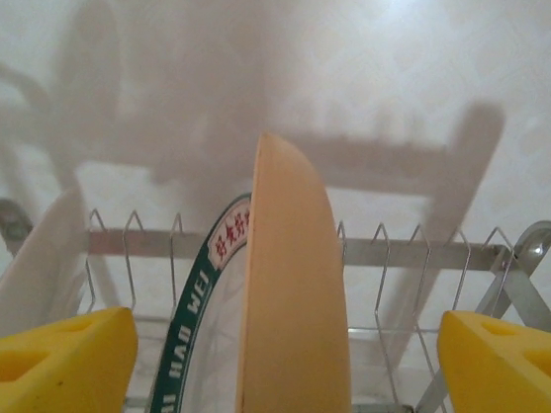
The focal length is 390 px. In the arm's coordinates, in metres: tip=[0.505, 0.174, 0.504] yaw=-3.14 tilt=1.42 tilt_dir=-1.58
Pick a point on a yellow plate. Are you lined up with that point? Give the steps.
Yellow plate: pixel (290, 285)
Where the gripper would land, going straight down: (287, 329)
Error right in the picture ~ 0.000 m
Error up in the picture ~ 0.003 m
Picture right, in the arm's axes = (cos(yaw), sin(yaw)) = (cos(-3.14), sin(-3.14)) = (-1.000, -0.002)
Picture up, in the arm's axes = (-sin(yaw), cos(yaw)) = (0.002, -1.000)
Move = error right * picture right + error up * picture up = 0.000 * (-1.000, -0.002) + 0.003 * (0.002, -1.000) = (0.000, -0.003) m
New position = tip + move = (0.505, 0.174) + (0.000, -0.003) = (0.505, 0.171) m
Distance to move = sqrt(0.000**2 + (-0.003)**2) = 0.003 m
Lined up (within 0.02 m)? 0.003 < 0.02, so yes
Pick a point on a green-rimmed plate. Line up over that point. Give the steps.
Green-rimmed plate: pixel (201, 304)
Where the gripper would land, going straight down: (287, 329)
Error right in the picture ~ -0.050 m
Error up in the picture ~ 0.107 m
Picture right, in the arm's axes = (cos(yaw), sin(yaw)) = (cos(-3.14), sin(-3.14)) = (-1.000, -0.002)
Picture up, in the arm's axes = (-sin(yaw), cos(yaw)) = (0.002, -1.000)
Move = error right * picture right + error up * picture up = -0.050 * (-1.000, -0.002) + 0.107 * (0.002, -1.000) = (0.050, -0.107) m
New position = tip + move = (0.505, 0.174) + (0.050, -0.107) = (0.555, 0.067) m
Distance to move = sqrt(0.050**2 + (-0.107)**2) = 0.118 m
Lined up before the move (within 0.02 m)? 0.118 >= 0.02, so no
